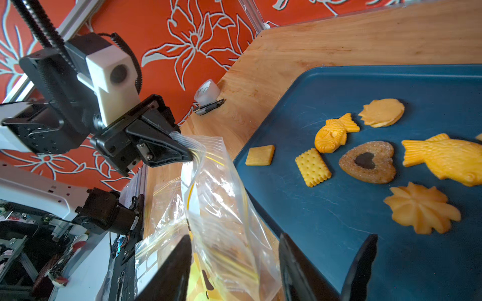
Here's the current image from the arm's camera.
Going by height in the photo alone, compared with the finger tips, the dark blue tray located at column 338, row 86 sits higher.
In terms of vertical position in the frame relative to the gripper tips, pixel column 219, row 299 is further down.
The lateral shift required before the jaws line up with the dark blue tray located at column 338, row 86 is 17 centimetres right.
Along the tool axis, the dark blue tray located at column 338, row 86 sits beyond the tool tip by 24 centimetres.
